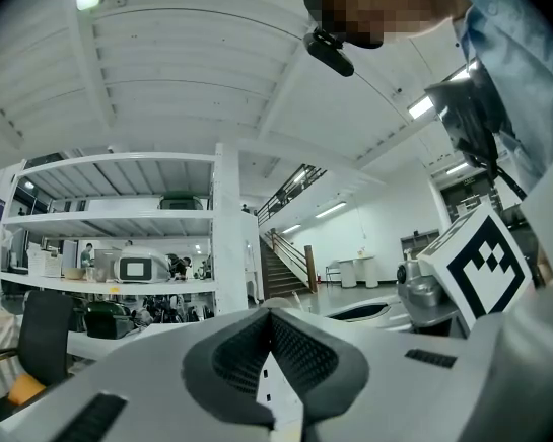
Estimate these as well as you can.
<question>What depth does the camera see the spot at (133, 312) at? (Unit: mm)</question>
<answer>938 mm</answer>
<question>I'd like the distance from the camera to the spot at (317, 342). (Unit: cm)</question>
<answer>6.1 cm</answer>
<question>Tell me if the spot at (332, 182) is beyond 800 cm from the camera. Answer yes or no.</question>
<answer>No</answer>
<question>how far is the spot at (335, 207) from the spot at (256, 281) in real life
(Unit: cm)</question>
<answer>300.6 cm</answer>
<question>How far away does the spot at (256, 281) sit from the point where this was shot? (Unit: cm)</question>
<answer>312.5 cm</answer>
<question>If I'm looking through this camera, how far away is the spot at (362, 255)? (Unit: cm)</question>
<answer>363.1 cm</answer>
